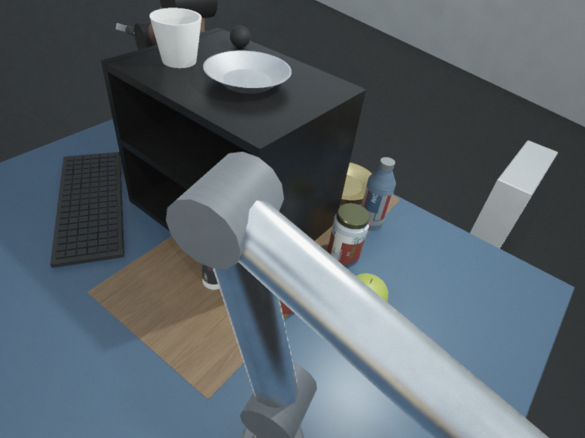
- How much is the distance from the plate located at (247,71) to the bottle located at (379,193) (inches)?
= 14.3
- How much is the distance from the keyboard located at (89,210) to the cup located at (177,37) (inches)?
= 16.7
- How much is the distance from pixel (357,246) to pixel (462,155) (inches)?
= 84.8
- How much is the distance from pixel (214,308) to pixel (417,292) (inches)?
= 15.6
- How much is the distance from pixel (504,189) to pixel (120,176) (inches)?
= 54.9
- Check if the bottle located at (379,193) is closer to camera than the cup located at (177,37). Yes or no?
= no
